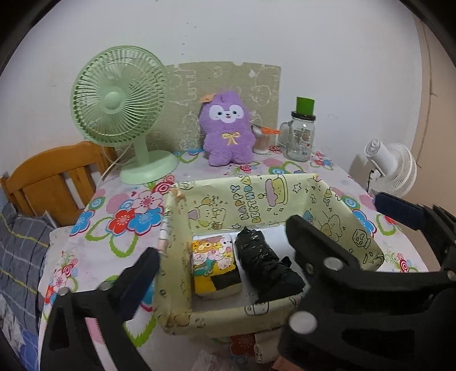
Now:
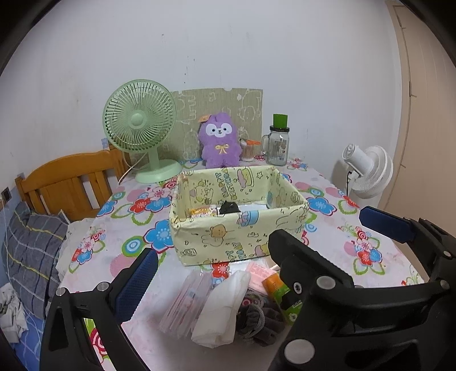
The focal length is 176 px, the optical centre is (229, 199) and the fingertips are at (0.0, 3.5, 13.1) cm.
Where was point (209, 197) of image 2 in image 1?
[220, 221]
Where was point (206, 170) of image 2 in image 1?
[215, 179]
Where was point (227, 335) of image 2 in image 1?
out of view
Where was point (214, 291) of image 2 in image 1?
out of view
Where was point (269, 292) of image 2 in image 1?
out of view
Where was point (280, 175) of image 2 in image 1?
[330, 193]
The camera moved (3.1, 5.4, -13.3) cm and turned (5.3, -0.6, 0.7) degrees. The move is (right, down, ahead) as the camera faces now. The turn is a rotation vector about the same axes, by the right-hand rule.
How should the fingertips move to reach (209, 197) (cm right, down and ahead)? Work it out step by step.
Same point in image 1: (220, 221)
Lens distortion: small
With the camera's turn undone = (220, 221) rotated by (-5.3, 0.6, -0.7) degrees = (222, 238)
Disparity in y = 238 - 197 = 41 px
Pixels from centre = 238 - 199 = 39 px
Depth = (focal length × move down - pixels from centre × move ahead) / disparity = (176 × 5.4 - 39 × (-13.3)) / 41 = (950.4 - (-518.7)) / 41 = 1469.1 / 41 = 35.8 cm
Right of the camera = (x - centre x) × depth / focal length = (209 - 229) × 35.8 / 176 = -4.1 cm
Down from the camera = (y - centre y) × depth / focal length = (197 - 199) × 35.8 / 176 = -0.4 cm
Offset = (right, down, depth) - fingertips = (-4.1, -0.4, 35.8) - (0.0, 3.5, 13.1) = (-4.1, -3.9, 22.7) cm
Between the fingers? no
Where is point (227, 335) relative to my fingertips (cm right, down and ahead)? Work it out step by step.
Same point in image 1: out of view, so can't triangulate
Estimated depth ≈ 12.6 cm
Right of the camera ≈ -0.2 cm
Down from the camera ≈ 12.4 cm
Offset = (right, down, depth) - fingertips = (-0.2, 12.4, 12.6) - (0.0, 3.5, 13.1) = (-0.2, 8.9, -0.5) cm
Between the fingers? no
